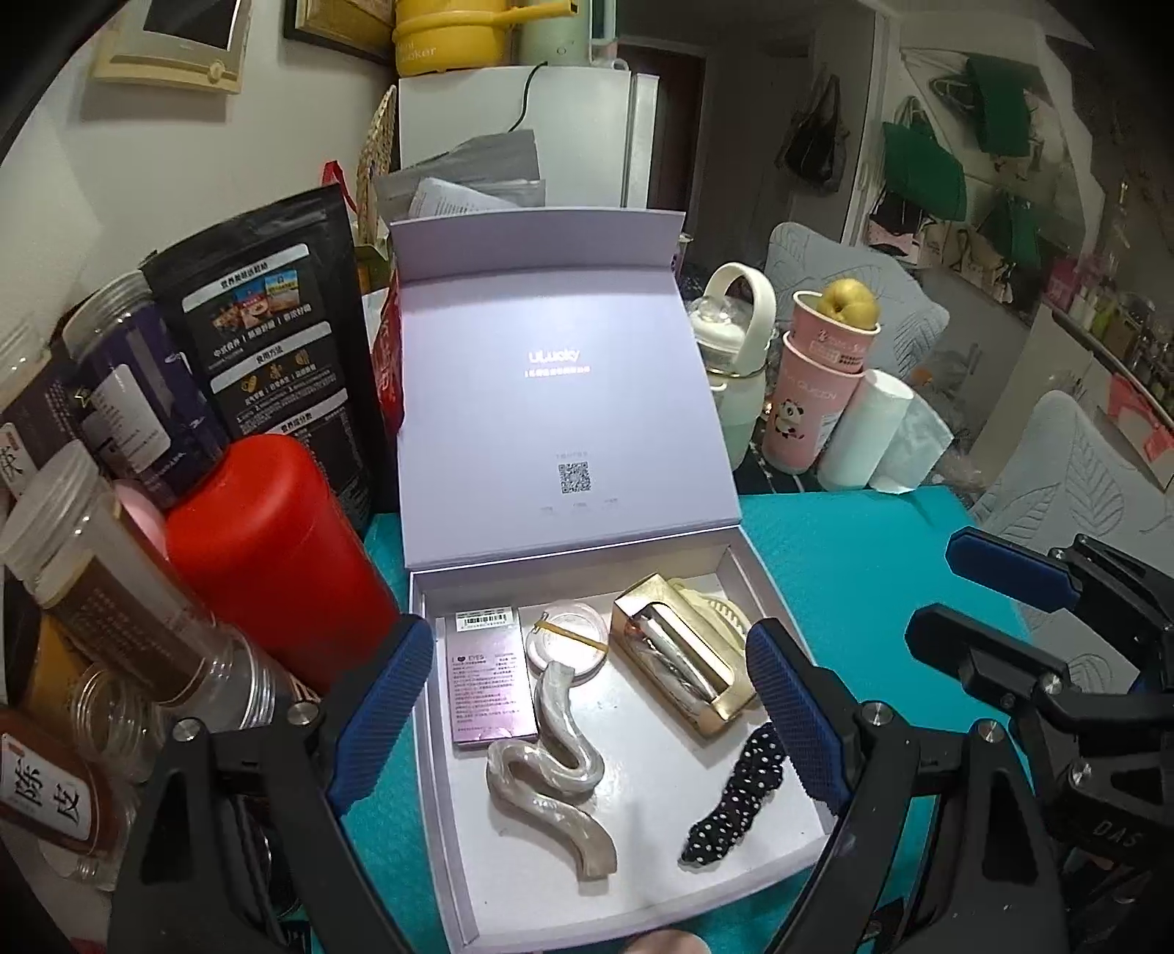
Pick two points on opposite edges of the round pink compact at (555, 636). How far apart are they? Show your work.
True size ≈ 5.3 cm
Edge pixels: (527, 629), (607, 650)
Size in the image = √((607 - 527)² + (650 - 629)²) = 83 px
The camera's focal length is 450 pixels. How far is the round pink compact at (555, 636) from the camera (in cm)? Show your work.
Depth = focal length · true size / size in the image = 450 · 5.3 / 83 = 28.7 cm
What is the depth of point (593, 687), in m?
0.27
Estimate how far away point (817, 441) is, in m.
0.40
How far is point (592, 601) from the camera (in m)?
0.31
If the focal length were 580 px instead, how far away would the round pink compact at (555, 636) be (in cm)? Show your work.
Depth = focal length · true size / size in the image = 580 · 5.3 / 83 = 37.0 cm
